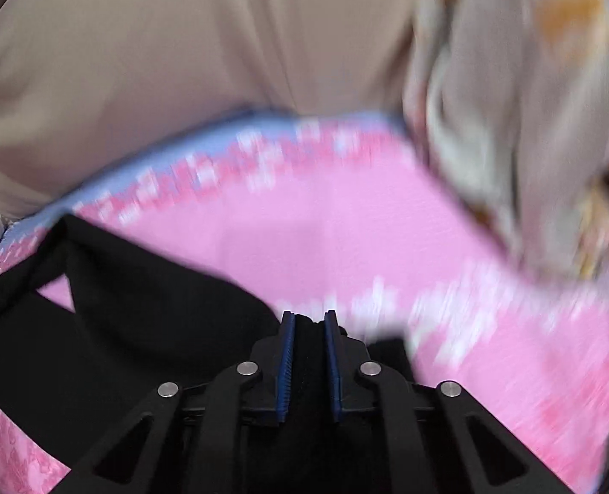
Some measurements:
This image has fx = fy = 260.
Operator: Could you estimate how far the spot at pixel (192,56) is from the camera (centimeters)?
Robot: 26.1 cm
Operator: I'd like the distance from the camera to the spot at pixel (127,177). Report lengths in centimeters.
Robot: 40.3 cm
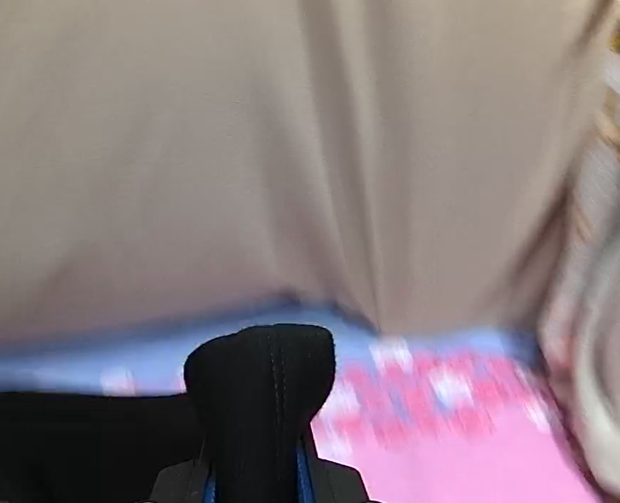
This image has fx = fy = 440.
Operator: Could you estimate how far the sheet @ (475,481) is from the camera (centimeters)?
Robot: 28.6 cm
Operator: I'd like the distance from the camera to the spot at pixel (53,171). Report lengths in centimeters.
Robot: 30.8 cm
